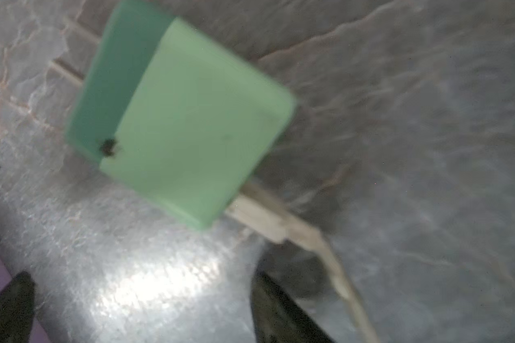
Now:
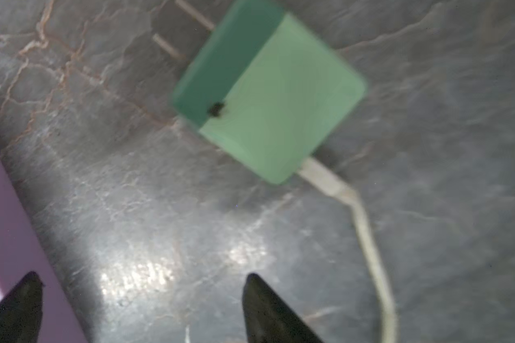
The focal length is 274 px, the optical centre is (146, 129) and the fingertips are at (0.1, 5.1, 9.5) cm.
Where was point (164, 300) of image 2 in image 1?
[127, 342]
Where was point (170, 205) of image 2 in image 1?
[117, 240]
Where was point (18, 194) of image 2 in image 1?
out of view
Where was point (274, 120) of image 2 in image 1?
[175, 158]
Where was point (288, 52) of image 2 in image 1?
[180, 71]
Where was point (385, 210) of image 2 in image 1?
[375, 251]
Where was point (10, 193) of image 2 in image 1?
out of view
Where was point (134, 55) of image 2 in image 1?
[55, 79]
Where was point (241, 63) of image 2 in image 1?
[124, 93]
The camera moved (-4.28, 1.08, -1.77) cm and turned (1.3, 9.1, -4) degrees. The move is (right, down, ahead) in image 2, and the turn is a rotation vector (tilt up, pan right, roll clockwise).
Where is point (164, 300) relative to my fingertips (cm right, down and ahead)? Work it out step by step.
Match in image 1: (127, 342)
Lens distortion: small
Corrected for the turn = (127, 342) rotated by (-1.3, -9.1, 4) degrees = (66, 355)
Parallax in x = 66 − 164 = -98 px
Pixels from centre = 66 − 146 = -80 px
Depth = (focal length × move right − pixels from centre × move ahead) ÷ parallax = (274 × (-4.28) − (-80) × (-1.77)) ÷ (-98) = (-1172.72 − 141.6) ÷ (-98) = -1314.32 ÷ (-98) = 13.4 cm
Right of the camera ≈ 0.9 cm
Down from the camera ≈ 7.8 cm
From the fingertips = (right, down, depth) − fingertips = (0.9, 7.8, 13.4) − (0.1, 5.1, 9.5) = (0.8, 2.7, 3.9) cm
If I closed now, would that point be between the fingertips? no
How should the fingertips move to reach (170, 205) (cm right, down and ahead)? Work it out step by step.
Match in image 1: (117, 240)
Lens distortion: small
Corrected for the turn = (117, 240) rotated by (-1.3, -9.1, 4) degrees = (63, 247)
Parallax in x = 63 − 170 = -107 px
Pixels from centre = 63 − 146 = -83 px
Depth = (focal length × move right − pixels from centre × move ahead) ÷ parallax = (274 × (-4.28) − (-83) × (-1.77)) ÷ (-107) = (-1172.72 − 146.91) ÷ (-107) = -1319.63 ÷ (-107) = 12.3 cm
Right of the camera ≈ 1.1 cm
Down from the camera ≈ 3.2 cm
From the fingertips = (right, down, depth) − fingertips = (1.1, 3.2, 12.3) − (0.1, 5.1, 9.5) = (1.0, -1.9, 2.8) cm
If I closed now, would that point be between the fingertips? no
